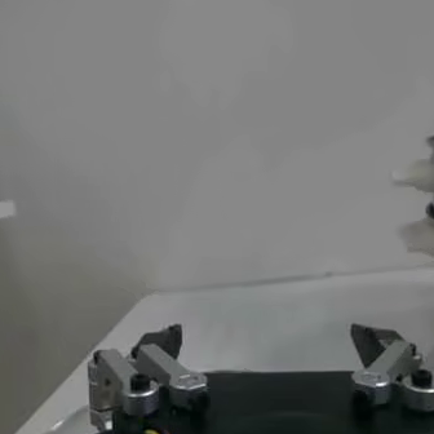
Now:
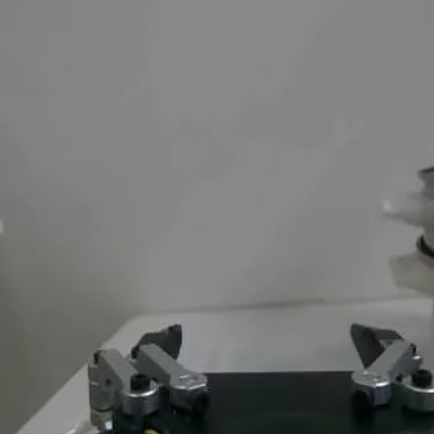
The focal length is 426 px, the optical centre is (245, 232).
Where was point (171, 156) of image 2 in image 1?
[176, 135]
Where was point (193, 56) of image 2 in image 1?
[195, 32]
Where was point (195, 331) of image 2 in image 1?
[204, 312]
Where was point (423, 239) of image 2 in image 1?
[432, 205]
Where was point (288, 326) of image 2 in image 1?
[299, 298]
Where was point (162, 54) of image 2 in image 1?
[163, 32]
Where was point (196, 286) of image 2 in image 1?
[206, 263]
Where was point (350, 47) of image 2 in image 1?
[354, 17]
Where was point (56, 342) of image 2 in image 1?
[70, 323]
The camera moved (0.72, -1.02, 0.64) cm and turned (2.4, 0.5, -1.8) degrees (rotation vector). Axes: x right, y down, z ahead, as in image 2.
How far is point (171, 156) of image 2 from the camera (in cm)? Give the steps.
In image 1: (176, 135)
Lens distortion: small
Corrected for the turn = (176, 135) rotated by (-2.4, -0.5, 1.8) degrees = (176, 151)
Disparity in x = 176 - 171 = 5 px, too small to triangulate
Estimated depth: about 70.0 cm
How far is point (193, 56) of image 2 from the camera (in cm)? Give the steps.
In image 1: (195, 32)
Lens distortion: small
Corrected for the turn = (195, 32) rotated by (-2.4, -0.5, 1.8) degrees = (198, 52)
Disparity in x = 198 - 193 = 5 px, too small to triangulate
Estimated depth: about 66.8 cm
